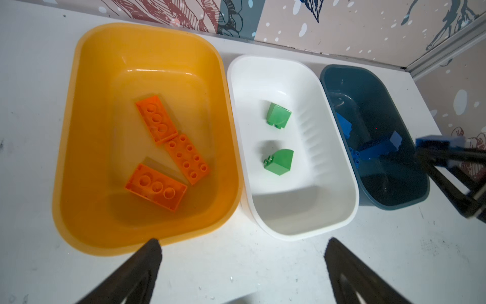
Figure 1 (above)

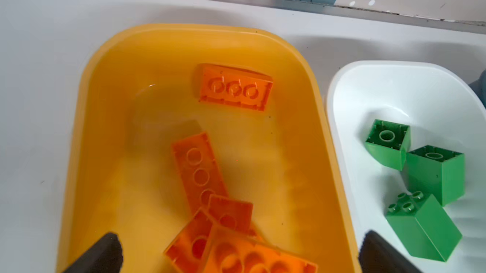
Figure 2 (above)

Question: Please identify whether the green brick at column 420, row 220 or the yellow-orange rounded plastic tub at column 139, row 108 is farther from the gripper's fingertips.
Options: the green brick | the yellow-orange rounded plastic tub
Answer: the green brick

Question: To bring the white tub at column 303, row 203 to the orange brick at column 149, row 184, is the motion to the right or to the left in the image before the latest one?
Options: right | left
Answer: left

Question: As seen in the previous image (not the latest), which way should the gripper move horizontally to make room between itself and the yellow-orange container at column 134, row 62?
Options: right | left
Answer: right

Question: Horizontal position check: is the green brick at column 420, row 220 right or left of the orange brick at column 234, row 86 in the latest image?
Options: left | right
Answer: right

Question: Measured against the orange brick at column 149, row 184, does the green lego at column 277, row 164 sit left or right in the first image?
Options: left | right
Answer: right

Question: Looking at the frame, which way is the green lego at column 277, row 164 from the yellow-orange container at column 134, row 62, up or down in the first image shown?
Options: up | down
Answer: down

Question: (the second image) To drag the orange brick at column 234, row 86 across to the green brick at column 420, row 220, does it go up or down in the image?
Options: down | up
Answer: down

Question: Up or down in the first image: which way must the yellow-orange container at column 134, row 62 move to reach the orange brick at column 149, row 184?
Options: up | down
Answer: down

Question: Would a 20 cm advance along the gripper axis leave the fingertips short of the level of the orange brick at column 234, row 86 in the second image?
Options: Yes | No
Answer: No

